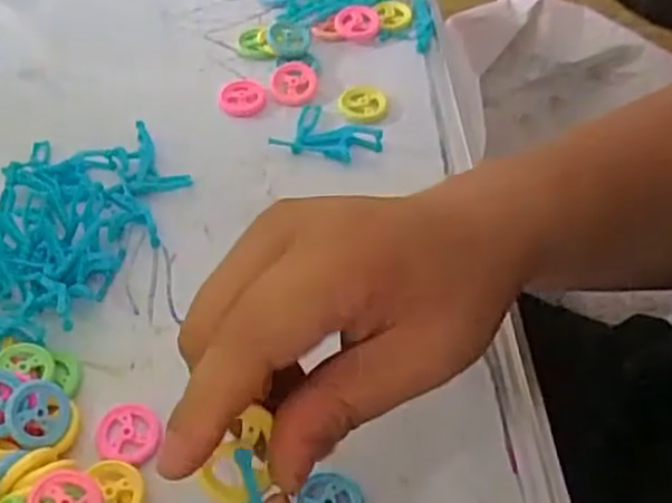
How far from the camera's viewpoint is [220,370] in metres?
0.199

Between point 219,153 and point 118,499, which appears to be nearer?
point 118,499

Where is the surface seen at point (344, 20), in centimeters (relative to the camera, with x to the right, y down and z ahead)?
(0.2, -15.9, 50.7)

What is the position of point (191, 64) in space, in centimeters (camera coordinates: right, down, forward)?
(-10.1, -13.0, 48.9)

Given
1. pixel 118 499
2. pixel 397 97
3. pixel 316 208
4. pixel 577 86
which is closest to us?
pixel 316 208

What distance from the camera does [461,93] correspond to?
75.4 cm

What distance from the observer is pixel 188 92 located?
47.1cm

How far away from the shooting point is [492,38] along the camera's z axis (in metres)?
0.753

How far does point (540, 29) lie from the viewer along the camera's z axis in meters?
0.764

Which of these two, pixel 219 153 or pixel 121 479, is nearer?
pixel 121 479

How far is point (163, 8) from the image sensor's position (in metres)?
0.527

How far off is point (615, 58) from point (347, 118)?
0.427 m

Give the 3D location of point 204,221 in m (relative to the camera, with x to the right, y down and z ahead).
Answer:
(-0.075, -0.017, 0.399)

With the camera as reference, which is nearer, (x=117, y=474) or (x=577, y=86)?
(x=117, y=474)

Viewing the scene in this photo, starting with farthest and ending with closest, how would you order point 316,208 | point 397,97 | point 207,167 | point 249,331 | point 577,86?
point 577,86, point 397,97, point 207,167, point 316,208, point 249,331

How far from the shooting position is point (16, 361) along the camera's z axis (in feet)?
1.074

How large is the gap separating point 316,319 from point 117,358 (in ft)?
0.586

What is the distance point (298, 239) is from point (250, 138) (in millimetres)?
244

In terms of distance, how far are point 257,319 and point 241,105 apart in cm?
28.4

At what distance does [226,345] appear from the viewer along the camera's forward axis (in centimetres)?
20.2

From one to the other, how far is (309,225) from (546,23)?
0.622m

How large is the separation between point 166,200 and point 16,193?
0.091 m

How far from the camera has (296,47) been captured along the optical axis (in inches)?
19.06
